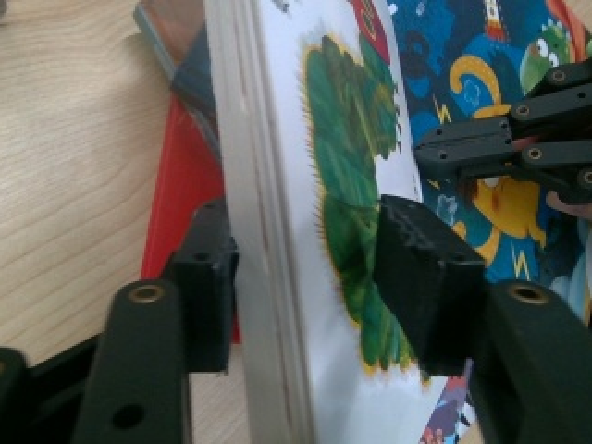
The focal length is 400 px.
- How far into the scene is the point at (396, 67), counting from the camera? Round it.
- Roughly 20 centimeters.
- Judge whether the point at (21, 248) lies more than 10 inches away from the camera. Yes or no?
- No
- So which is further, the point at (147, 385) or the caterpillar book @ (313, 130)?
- The caterpillar book @ (313, 130) is further.
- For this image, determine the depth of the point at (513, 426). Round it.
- The depth is 7 centimeters.
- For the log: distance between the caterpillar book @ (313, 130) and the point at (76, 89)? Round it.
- It comes to 12 centimeters.
